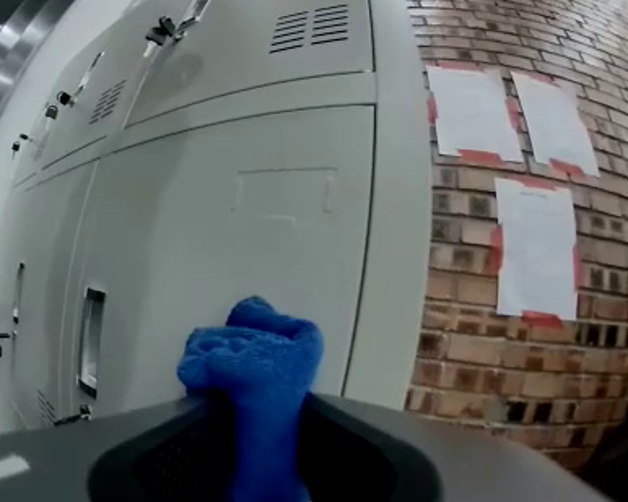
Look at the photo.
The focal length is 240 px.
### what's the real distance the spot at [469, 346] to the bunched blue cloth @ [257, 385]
The spot at [469, 346] and the bunched blue cloth @ [257, 385] are 0.536 metres apart.

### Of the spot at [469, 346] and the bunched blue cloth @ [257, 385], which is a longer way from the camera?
Of the pair the spot at [469, 346] and the bunched blue cloth @ [257, 385], the one farther out is the spot at [469, 346].

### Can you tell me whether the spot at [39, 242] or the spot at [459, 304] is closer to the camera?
Of the spot at [39, 242] and the spot at [459, 304], the lower depth value goes to the spot at [39, 242].

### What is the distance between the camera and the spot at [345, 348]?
Relative to the camera, the spot at [345, 348] sits at a depth of 0.116 metres.

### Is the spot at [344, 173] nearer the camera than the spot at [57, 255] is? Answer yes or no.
yes

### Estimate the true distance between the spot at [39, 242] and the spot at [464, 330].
From the spot at [39, 242] to the spot at [464, 330] it is 0.763 metres.

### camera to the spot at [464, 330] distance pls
The spot at [464, 330] appears at a camera distance of 0.464 metres.

